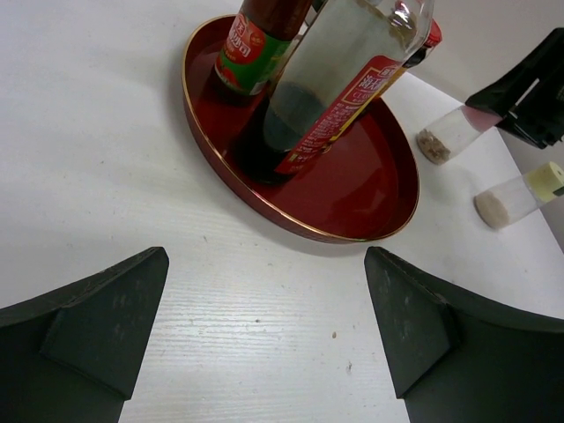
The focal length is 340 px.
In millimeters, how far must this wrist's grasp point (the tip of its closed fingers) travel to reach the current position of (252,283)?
124

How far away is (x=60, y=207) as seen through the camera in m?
0.22

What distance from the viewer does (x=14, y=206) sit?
0.21 meters

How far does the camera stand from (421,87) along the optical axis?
0.65 meters

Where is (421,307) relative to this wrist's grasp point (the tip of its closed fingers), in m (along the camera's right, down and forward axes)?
(0.044, 0.008, -0.057)

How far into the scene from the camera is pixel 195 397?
0.689ft

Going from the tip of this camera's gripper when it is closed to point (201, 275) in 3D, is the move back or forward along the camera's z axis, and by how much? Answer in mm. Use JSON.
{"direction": "forward", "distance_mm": 100}

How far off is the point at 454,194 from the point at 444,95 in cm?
29.3

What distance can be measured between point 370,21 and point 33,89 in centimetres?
24.0

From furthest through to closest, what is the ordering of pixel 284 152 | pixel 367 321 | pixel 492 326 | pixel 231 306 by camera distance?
1. pixel 367 321
2. pixel 284 152
3. pixel 231 306
4. pixel 492 326

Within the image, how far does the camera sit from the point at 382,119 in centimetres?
47.3

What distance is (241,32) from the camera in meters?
0.29

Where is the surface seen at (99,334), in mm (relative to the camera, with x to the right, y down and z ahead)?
(-49, 33, 94)

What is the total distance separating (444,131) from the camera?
50.0 centimetres

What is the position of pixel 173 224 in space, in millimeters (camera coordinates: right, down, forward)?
(-76, 6, 257)

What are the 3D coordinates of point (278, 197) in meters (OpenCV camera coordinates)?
(0.002, -0.017, 0.317)

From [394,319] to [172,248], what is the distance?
17.6 centimetres

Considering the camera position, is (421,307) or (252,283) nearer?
(421,307)

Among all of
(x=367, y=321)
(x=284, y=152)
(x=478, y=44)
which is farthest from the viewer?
(x=478, y=44)

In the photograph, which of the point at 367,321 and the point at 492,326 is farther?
the point at 367,321

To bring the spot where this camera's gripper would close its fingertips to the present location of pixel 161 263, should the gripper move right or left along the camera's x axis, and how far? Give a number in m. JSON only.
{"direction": "left", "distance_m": 0.043}

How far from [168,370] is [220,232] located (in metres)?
0.11

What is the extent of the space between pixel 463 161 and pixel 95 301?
628 mm

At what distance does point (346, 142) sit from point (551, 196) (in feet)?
0.97

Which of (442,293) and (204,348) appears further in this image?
(204,348)

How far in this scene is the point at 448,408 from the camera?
8.1cm

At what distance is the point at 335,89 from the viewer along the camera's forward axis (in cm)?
22.8
